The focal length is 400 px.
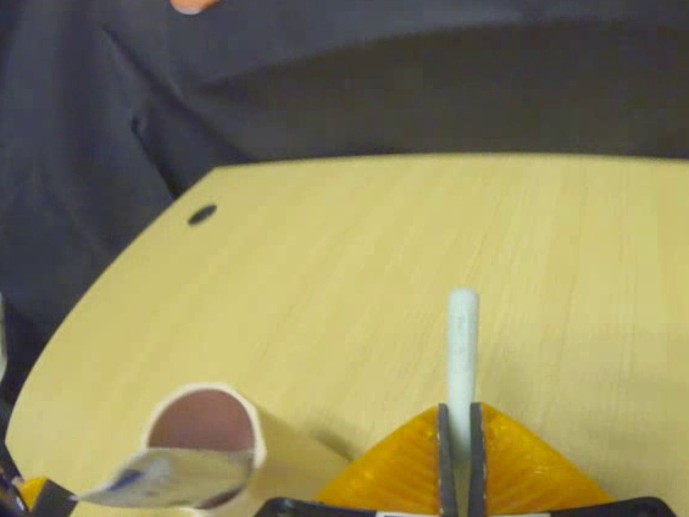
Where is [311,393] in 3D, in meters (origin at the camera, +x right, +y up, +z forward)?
(-0.028, -0.106, 0.263)

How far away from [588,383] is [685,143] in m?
0.302

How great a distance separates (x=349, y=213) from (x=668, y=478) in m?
0.388

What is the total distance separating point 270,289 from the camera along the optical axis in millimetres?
371

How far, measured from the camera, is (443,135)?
1.403ft

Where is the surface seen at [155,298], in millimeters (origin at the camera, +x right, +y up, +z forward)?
(-241, -55, 444)

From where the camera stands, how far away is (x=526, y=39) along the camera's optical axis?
0.916 feet

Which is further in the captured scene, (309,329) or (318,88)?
(318,88)

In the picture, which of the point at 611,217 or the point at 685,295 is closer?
the point at 685,295

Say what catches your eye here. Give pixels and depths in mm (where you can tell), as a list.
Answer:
- toothpaste (171, 481)
- cup (218, 437): 182 mm
- toothbrush (462, 345): 138 mm
- counter (656, 310): 183 mm

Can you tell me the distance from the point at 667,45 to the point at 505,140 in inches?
8.51

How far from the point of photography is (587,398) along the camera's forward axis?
168 millimetres

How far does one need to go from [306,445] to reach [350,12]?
457 mm

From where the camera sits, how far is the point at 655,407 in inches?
5.53

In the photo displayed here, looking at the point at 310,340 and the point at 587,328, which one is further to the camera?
the point at 310,340

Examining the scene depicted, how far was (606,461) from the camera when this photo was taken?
135 mm

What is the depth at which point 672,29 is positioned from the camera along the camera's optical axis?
182 millimetres

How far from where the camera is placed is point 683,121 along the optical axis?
0.797 feet
